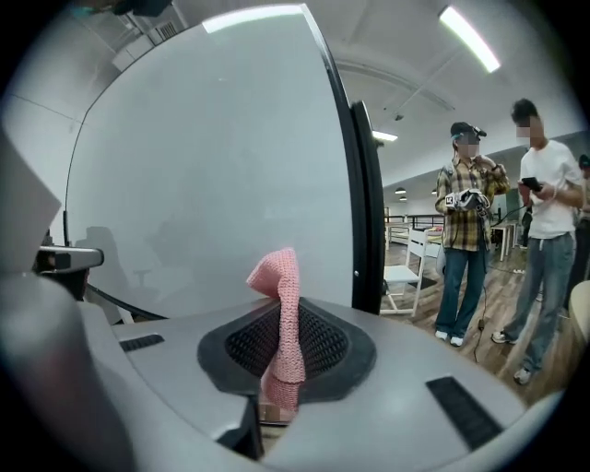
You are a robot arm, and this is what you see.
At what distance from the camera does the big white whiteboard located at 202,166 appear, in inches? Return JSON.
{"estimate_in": 6.7}
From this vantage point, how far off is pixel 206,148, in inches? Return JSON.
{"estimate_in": 6.6}
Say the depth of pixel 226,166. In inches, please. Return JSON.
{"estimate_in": 6.7}
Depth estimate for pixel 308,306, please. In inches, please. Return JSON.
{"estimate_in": 3.6}
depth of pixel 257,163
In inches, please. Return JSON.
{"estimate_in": 6.7}
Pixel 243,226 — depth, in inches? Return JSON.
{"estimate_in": 7.1}
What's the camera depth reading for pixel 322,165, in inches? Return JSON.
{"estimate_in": 6.8}
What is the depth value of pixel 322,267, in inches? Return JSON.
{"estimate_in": 7.3}
